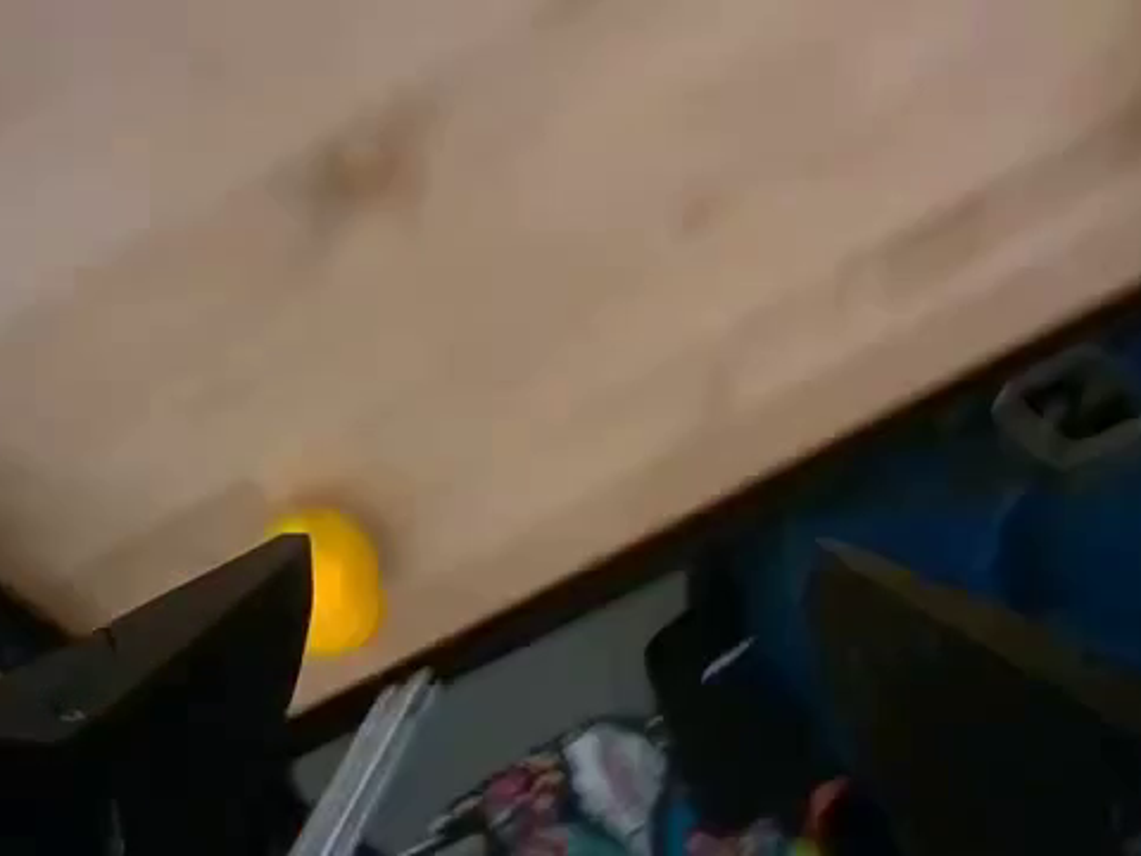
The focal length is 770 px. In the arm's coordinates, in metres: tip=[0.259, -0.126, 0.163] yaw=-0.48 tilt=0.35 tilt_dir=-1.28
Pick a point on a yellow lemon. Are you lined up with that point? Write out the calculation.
Yellow lemon: pixel (345, 567)
Where the gripper would land: (360, 203)
Offset right in the image: about -0.020 m
Offset up in the image: about -0.132 m
Image right, in the arm's axes = (cos(yaw), sin(yaw)) = (cos(-0.48), sin(-0.48)) = (0.887, -0.462)
Image up, in the arm's axes = (-sin(yaw), cos(yaw)) = (0.462, 0.887)
Move = offset right * image right + offset up * image up = -0.020 * (0.887, -0.462) + (-0.132) * (0.462, 0.887) = (-0.079, -0.108) m
New position = tip + move = (0.259, -0.126) + (-0.079, -0.108) = (0.180, -0.234) m
Distance to move = sqrt((-0.079)^2 + (-0.108)^2) = 0.134 m
Lined up (within 0.02 m)? 0.134 >= 0.02, so no
